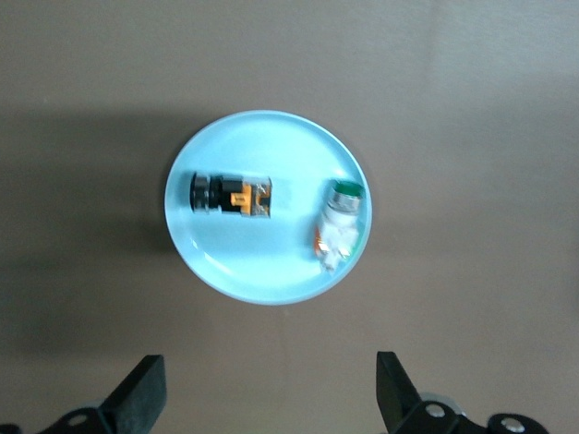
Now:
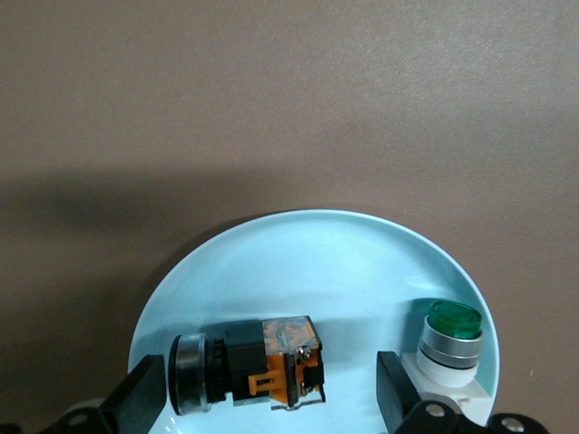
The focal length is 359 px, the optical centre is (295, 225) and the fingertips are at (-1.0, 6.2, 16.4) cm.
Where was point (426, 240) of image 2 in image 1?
[339, 141]
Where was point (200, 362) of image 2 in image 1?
[207, 186]
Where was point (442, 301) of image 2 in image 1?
[343, 179]
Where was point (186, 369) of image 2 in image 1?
[200, 187]
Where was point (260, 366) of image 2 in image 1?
[238, 190]
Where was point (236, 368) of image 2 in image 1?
[226, 190]
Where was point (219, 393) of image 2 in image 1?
[215, 204]
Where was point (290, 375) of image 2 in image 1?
[253, 198]
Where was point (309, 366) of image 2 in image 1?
[264, 197]
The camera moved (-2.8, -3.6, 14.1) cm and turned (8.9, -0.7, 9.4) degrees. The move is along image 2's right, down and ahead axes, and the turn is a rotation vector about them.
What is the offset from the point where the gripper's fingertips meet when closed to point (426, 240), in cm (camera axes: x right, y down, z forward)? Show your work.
In image 1: (339, 141)
Lens distortion: small
With the camera's turn undone = (339, 141) rotated by (-8.9, 0.7, -9.4) degrees = (333, 192)
Parallax in x = 333 - 426 = -93 px
Pixels from centre = 333 - 295 = 38 px
Depth = (focal length * move right - pixels from centre * move ahead) / parallax = (359 * (-2.8) - 38 * 14.1) / (-93) = (-1005.2 - 535.8) / (-93) = -1541 / (-93) = 16.6 cm
Right of the camera = (x - centre x) * depth / focal length = (426 - 295) * 16.6 / 359 = 6.1 cm
Down from the camera = (y - centre y) * depth / focal length = (240 - 225) * 16.6 / 359 = 0.7 cm
From the fingertips = (right, down, depth) - fingertips = (6.1, 0.7, 16.6) - (-1.0, 6.2, 16.4) = (7.1, -5.5, 0.2) cm
Between the fingers? no
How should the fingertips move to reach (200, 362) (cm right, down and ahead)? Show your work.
In image 1: (207, 186)
Lens distortion: small
With the camera's turn undone = (207, 186) rotated by (-8.9, 0.7, -9.4) degrees = (211, 256)
Parallax in y = 256 - 362 = -106 px
Pixels from centre = 256 - 225 = 31 px
Depth = (focal length * move down - pixels from centre * move ahead) / parallax = (359 * (-3.6) - 31 * 14.1) / (-106) = (-1292.4 - 437.1) / (-106) = -1729.5 / (-106) = 16.3 cm
Right of the camera = (x - centre x) * depth / focal length = (200 - 295) * 16.3 / 359 = -4.3 cm
Down from the camera = (y - centre y) * depth / focal length = (362 - 225) * 16.3 / 359 = 6.2 cm
From the fingertips = (right, down, depth) - fingertips = (-4.3, 6.2, 16.3) - (-1.0, 6.2, 16.4) = (-3.3, 0.0, -0.1) cm
Between the fingers? maybe
